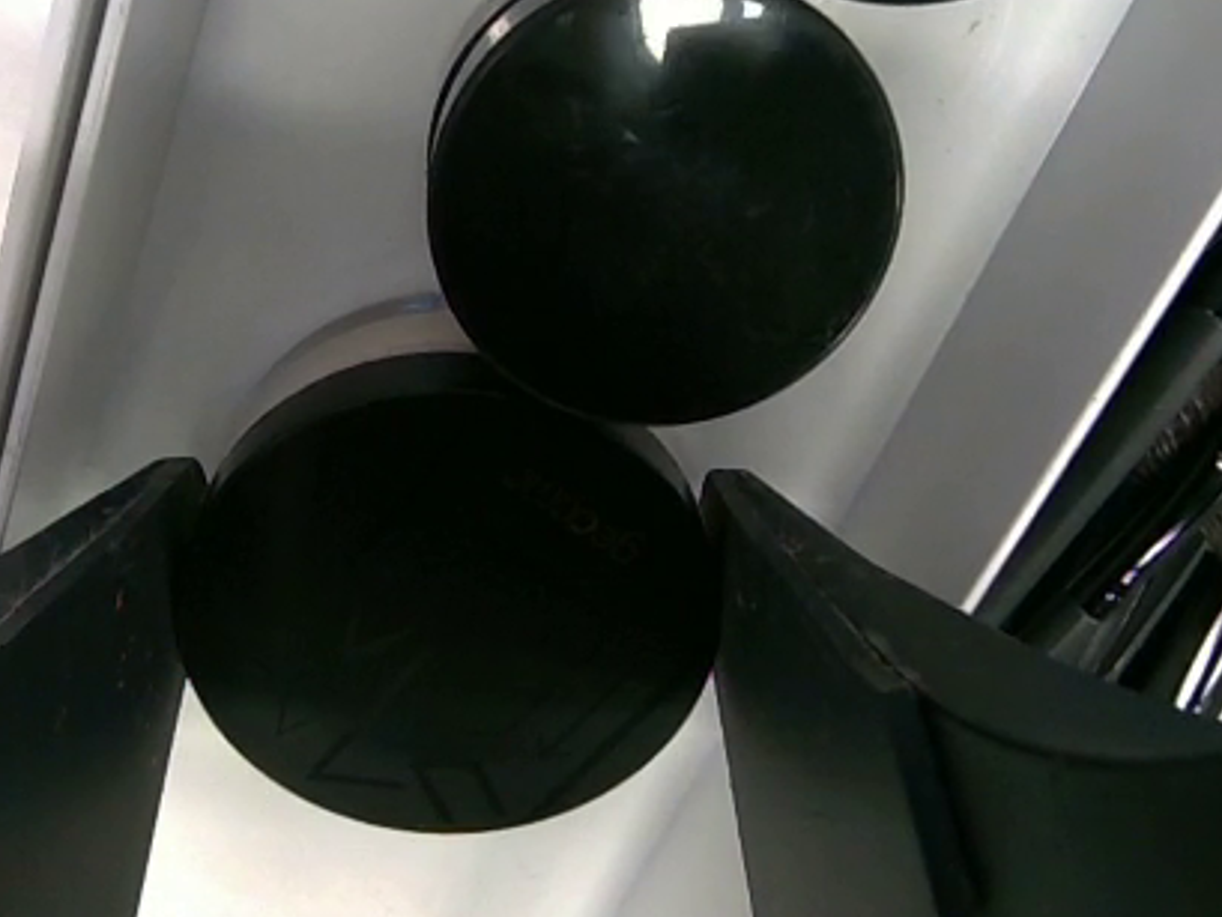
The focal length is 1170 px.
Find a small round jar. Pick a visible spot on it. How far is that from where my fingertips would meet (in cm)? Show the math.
Where the fingertips would meet: pixel (455, 490), depth ≈ 14.9 cm
Small round jar: pixel (667, 201), depth ≈ 10.7 cm
Ahead = object depth - fingertip depth = 10.7 - 14.9 = -4.2 cm
Right of the fingertips ≈ 2.1 cm
Down from the fingertips ≈ -3.1 cm
Total distance = √(ahead² + right² + down²) = √((-4.2)² + 2.1² + (-3.1)²) = 5.6 cm
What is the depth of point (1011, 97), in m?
0.14
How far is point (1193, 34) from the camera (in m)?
0.12
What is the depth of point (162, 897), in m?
0.18
